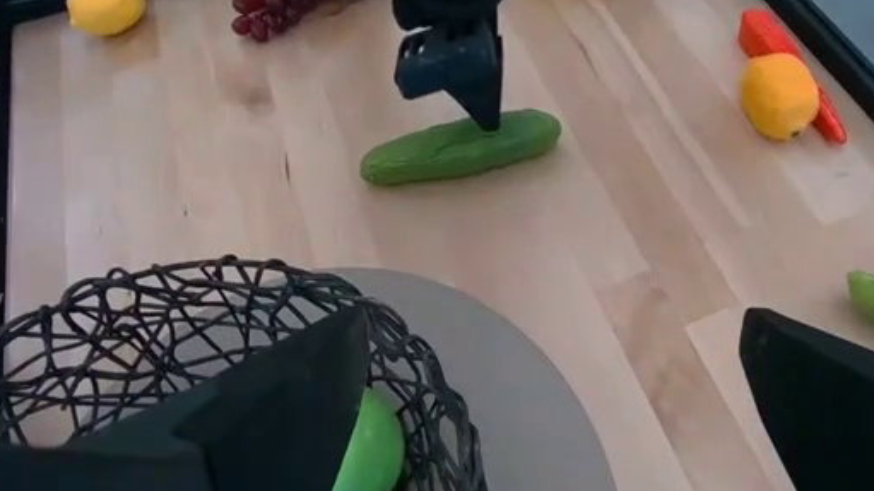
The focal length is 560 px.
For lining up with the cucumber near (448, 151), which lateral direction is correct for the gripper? left
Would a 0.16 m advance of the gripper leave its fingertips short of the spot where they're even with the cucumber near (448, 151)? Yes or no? yes
